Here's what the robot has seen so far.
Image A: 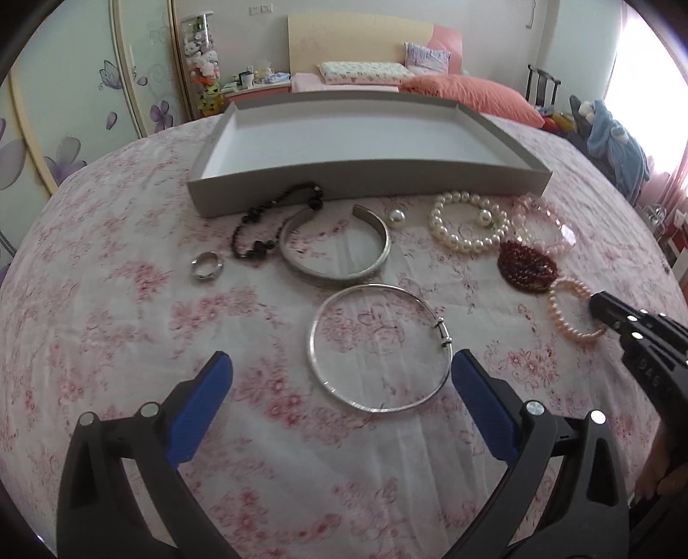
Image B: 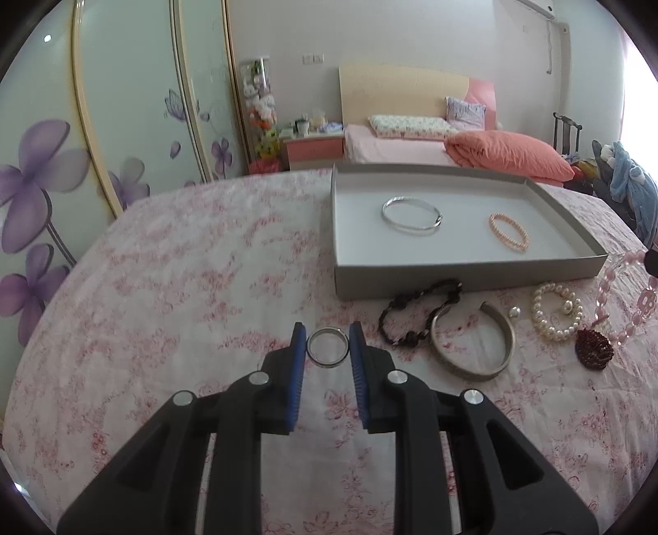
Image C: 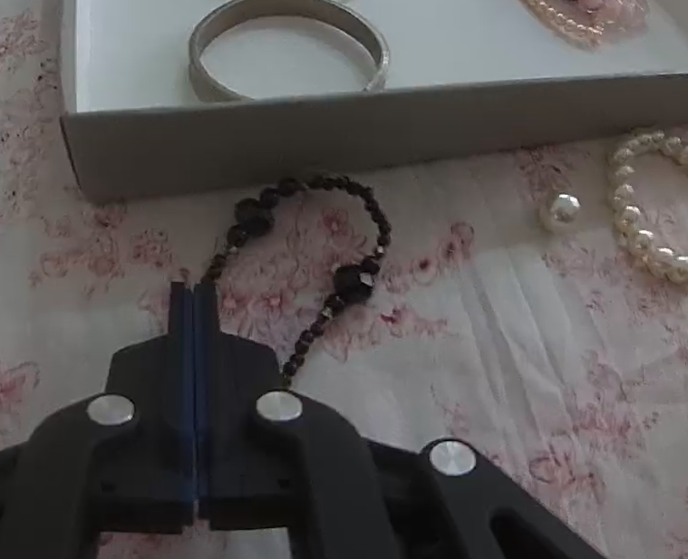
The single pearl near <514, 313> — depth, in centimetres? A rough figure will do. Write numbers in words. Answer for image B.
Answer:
Fifteen centimetres.
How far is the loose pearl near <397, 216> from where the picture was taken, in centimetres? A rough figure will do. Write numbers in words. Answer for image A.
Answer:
Seventeen centimetres.
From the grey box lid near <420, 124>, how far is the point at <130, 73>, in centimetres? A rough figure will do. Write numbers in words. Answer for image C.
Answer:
Ten centimetres.
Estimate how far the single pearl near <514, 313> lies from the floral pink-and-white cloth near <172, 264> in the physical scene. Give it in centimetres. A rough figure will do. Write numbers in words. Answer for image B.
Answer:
Thirty-three centimetres.
